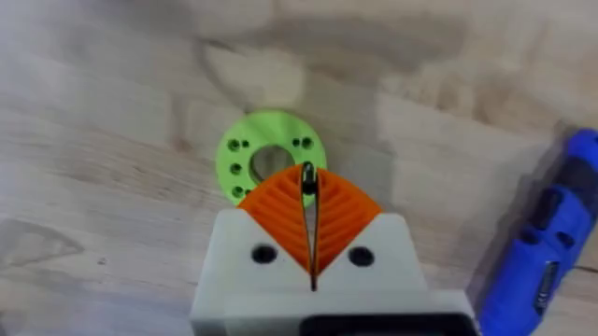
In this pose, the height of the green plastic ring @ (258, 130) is 25 mm.
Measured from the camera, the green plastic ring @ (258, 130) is 285 mm away.
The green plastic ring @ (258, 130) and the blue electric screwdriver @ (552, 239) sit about 288 mm from each other.
